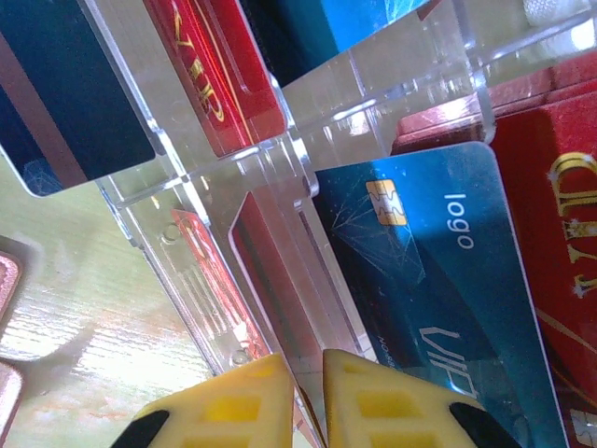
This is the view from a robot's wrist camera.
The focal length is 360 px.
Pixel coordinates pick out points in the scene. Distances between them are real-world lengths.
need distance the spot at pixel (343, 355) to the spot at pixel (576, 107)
~6.6 centimetres
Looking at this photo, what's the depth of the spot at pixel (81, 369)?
~14.3 centimetres
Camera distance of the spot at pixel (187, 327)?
~15.0 centimetres
